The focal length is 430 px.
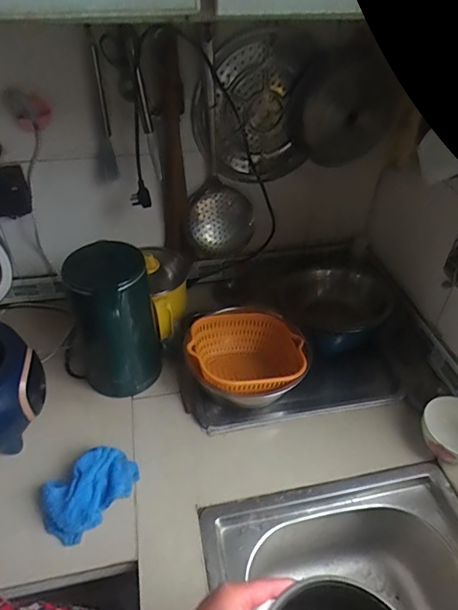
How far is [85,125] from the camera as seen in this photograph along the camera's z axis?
0.754 m

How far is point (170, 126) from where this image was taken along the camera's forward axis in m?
0.766

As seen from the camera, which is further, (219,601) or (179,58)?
(179,58)

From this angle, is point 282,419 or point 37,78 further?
point 282,419

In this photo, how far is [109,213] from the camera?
847mm

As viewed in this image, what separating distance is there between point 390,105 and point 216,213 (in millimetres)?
375

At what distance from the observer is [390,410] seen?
767mm

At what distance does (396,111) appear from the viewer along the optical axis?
0.785 metres

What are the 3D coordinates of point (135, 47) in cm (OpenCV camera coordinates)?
(-14.5, -39.8, 66.6)

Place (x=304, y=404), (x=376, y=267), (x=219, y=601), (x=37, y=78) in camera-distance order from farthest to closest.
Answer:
(x=376, y=267), (x=304, y=404), (x=37, y=78), (x=219, y=601)

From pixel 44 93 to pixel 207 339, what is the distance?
0.492 metres

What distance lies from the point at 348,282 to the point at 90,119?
582 mm

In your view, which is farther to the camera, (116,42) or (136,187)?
(136,187)

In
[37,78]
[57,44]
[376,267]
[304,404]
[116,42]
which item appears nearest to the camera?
[57,44]

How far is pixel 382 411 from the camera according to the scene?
2.507 feet

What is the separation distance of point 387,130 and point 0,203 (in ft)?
2.387

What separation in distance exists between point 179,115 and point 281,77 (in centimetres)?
20.0

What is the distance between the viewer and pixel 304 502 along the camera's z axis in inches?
25.88

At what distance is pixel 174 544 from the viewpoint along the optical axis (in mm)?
602

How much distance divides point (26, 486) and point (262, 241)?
0.599 m

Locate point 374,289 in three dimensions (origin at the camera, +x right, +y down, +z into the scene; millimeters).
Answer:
(291, -31, 861)

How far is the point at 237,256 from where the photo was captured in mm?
903

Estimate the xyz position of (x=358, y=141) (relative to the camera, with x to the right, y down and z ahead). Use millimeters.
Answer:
(252, -319, 837)
